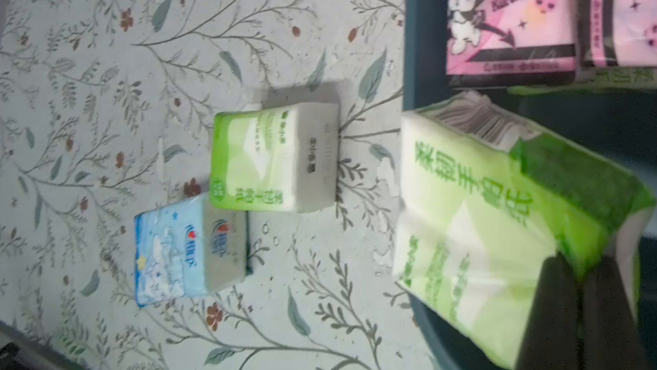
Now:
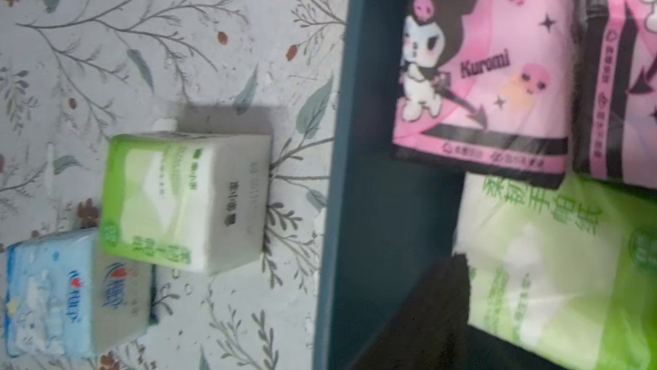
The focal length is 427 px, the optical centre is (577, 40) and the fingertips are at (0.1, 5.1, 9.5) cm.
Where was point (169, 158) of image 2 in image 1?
[262, 121]
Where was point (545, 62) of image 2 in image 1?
out of view
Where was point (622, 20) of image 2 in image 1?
out of view
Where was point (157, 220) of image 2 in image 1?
[255, 173]
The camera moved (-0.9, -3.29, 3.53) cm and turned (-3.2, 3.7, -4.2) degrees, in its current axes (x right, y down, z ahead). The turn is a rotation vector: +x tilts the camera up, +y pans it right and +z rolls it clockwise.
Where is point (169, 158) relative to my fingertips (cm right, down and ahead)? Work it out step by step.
In image 1: (262, 121)
Lens distortion: small
Corrected for the turn = (262, 121) rotated by (3.2, -3.7, 4.2) degrees = (215, 75)
Parallax in y = 75 - 158 = -83 px
Pixels from centre = 75 - 40 = 35 px
Depth = (focal length * move down - pixels from centre * move ahead) / parallax = (427 * (-3.29) - 35 * 3.53) / (-83) = (-1404.83 - 123.55) / (-83) = -1528.38 / (-83) = 18.4 cm
Right of the camera ~ -17.6 cm
Down from the camera ~ 4.7 cm
Offset = (right, down, depth) - fingertips = (-17.6, 4.7, 18.4) - (0.1, 5.1, 9.5) = (-17.7, -0.4, 8.9) cm
Would the fingertips close on that exact spot? no
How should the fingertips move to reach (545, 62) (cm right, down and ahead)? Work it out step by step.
In image 1: out of view, so can't triangulate
Depth ~ 10.4 cm
Right of the camera = (x - centre x) * depth / focal length = (545 - 577) * 10.4 / 427 = -0.8 cm
Down from the camera = (y - centre y) * depth / focal length = (62 - 40) * 10.4 / 427 = 0.5 cm
Offset = (right, down, depth) - fingertips = (-0.8, 0.5, 10.4) - (0.1, 5.1, 9.5) = (-0.9, -4.6, 0.9) cm
Would the fingertips close on that exact spot? no
